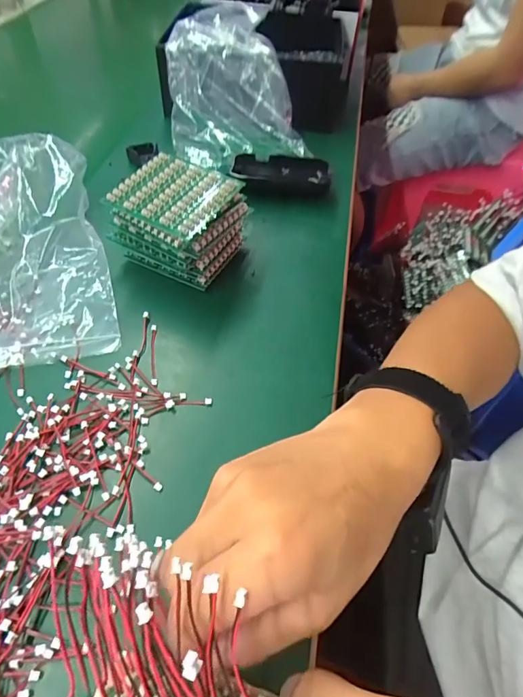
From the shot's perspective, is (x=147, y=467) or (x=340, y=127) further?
(x=340, y=127)

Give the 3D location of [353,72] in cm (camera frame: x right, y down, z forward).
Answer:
(15.8, -47.6, 73.0)

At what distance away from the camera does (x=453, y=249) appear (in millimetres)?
799

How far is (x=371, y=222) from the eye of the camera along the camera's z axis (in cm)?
150.1

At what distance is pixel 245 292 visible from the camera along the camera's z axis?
402mm

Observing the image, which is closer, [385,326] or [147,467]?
[147,467]

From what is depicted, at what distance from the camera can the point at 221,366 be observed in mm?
349

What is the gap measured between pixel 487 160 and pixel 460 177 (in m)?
0.10

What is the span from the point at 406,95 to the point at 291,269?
0.88m

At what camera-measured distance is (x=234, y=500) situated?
16.4 cm

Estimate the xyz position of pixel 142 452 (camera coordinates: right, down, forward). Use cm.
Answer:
(-8.1, 7.1, 29.7)

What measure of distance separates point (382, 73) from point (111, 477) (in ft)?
4.43

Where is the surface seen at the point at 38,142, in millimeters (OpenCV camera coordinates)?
(-213, -197, 407)

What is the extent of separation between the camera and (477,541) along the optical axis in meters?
0.37

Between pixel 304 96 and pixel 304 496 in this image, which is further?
pixel 304 96

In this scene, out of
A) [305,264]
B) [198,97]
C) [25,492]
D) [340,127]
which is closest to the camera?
[25,492]

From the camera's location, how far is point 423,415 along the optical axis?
22.2cm

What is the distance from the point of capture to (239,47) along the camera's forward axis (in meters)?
0.52

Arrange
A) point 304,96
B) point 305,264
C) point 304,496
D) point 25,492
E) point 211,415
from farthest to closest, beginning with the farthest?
point 304,96 > point 305,264 > point 211,415 > point 25,492 > point 304,496

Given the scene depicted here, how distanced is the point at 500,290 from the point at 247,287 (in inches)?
8.20

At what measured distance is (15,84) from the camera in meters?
1.02

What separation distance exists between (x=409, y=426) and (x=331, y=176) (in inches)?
13.47

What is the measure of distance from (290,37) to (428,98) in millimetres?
439
